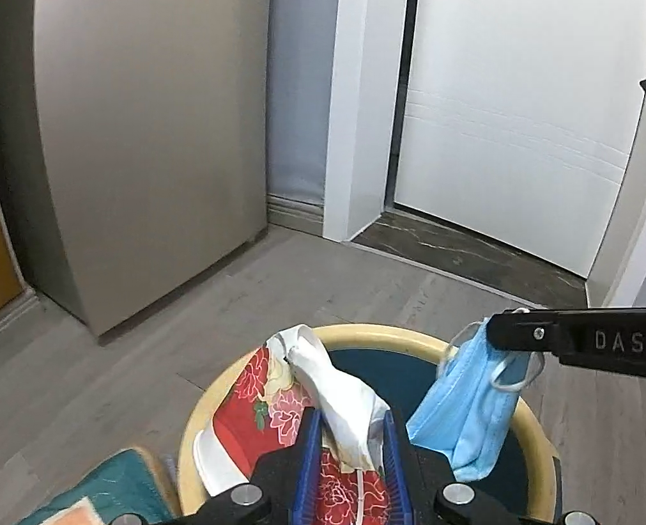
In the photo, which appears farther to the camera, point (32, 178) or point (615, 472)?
point (32, 178)

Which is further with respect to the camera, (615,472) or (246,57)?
(246,57)

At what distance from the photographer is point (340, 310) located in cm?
81.3

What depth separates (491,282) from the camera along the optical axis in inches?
37.20

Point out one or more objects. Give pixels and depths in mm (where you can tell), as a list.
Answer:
- mask [473, 414]: 169 mm
- round bin [205, 414]
- crushed paper cup [340, 471]
- grey fridge [136, 132]: 618 mm
- white door [519, 68]: 908 mm

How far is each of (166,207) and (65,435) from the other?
1.515ft

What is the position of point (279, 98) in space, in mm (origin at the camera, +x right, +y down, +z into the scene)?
(-118, -435, 970)

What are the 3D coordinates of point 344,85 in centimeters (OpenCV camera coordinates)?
(4.3, -42.8, 87.9)

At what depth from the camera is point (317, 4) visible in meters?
0.810

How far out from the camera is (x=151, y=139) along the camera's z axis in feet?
2.142

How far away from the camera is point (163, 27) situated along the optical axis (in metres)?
0.576

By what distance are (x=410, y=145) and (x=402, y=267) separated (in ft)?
1.539

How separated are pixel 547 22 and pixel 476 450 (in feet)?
3.687

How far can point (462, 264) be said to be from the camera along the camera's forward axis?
1.018 meters

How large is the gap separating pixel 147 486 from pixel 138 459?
0.034 meters

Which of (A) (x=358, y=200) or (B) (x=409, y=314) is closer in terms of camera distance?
(B) (x=409, y=314)

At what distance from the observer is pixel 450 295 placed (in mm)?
880

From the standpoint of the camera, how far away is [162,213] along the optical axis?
2.399 ft
